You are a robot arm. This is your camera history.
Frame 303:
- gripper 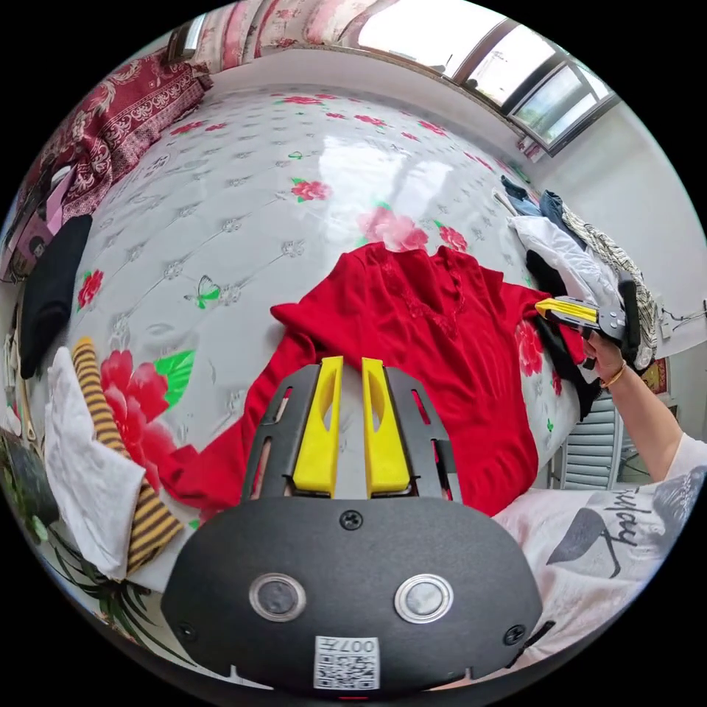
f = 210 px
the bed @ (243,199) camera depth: 24.6 cm
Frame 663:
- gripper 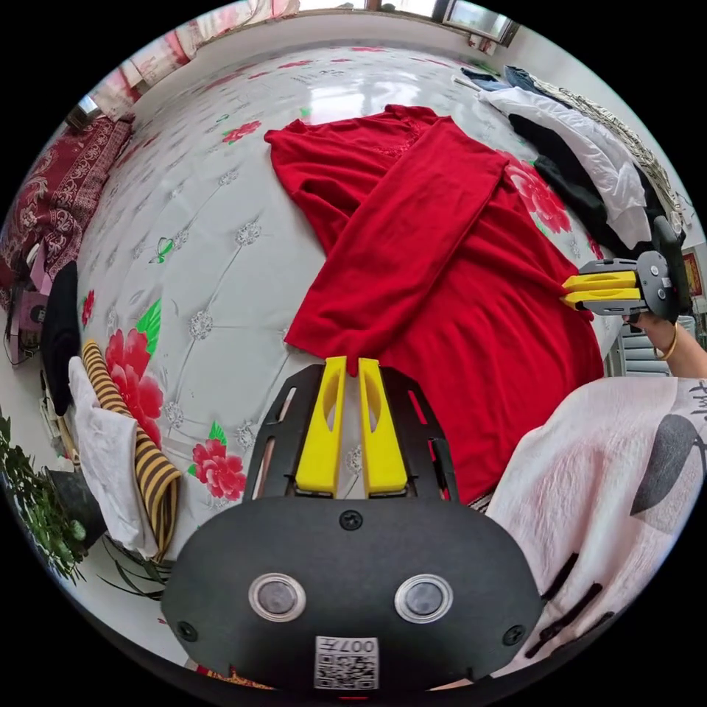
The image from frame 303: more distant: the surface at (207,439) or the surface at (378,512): The surface at (207,439)
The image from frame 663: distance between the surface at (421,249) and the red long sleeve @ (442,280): 3.4 cm
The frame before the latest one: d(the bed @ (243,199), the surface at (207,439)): 35.1 cm
